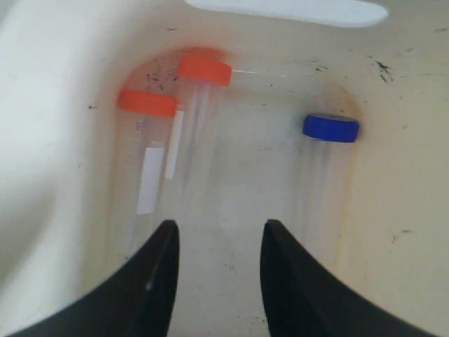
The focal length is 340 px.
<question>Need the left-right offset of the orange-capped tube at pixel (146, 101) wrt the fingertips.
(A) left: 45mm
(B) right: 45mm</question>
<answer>A</answer>
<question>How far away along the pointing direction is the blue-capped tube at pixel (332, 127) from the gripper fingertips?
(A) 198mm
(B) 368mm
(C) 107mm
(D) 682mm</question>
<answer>C</answer>
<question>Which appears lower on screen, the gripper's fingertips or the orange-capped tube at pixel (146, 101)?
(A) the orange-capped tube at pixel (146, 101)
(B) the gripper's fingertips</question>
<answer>B</answer>
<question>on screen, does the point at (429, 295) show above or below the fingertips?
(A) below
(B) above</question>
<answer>A</answer>
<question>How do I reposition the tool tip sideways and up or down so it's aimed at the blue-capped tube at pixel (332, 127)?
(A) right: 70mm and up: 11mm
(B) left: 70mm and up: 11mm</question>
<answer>A</answer>
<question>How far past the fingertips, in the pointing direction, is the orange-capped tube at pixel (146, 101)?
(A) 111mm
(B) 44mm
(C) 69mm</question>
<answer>A</answer>
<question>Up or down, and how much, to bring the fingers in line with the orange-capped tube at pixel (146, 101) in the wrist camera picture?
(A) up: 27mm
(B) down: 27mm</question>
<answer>A</answer>
